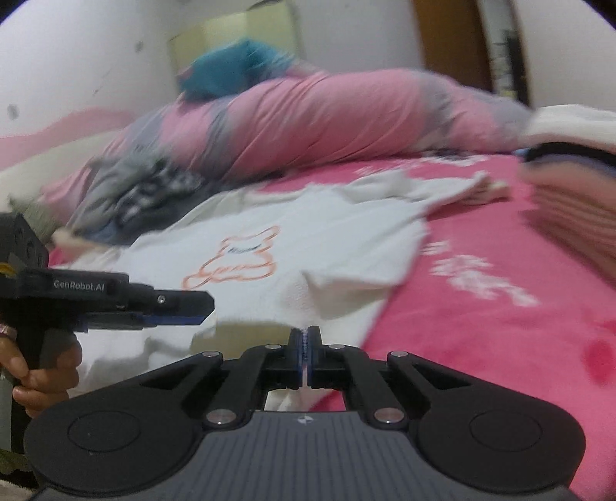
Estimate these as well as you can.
**Which of the white sweater seen at x=327, y=247 and point x=449, y=104 is at the front, depth-wise?
A: the white sweater seen at x=327, y=247 B: point x=449, y=104**
A

**Is point x=178, y=47 less than 0.7 meters from the camera?
A: No B: Yes**
A

**Checking: how far is point x=448, y=202 from my camera right now?
A: 0.417 meters B: 0.296 meters**
A

**How far is point x=472, y=315 from where the picture was taken?
A: 0.440 meters B: 0.109 meters C: 0.054 meters D: 0.219 meters**
D

**Can you tell how far point x=359, y=103 is from the camera?
A: 0.463 meters B: 0.655 meters C: 0.926 meters D: 1.311 meters**
B

**Between point x=435, y=69 and point x=135, y=86, which is further from where the shot was taken?
A: point x=435, y=69 B: point x=135, y=86**
A

**Judging from the image, how far is the white sweater seen at x=327, y=247 from point x=472, y=315?
A: 0.304 meters B: 0.206 meters**
B

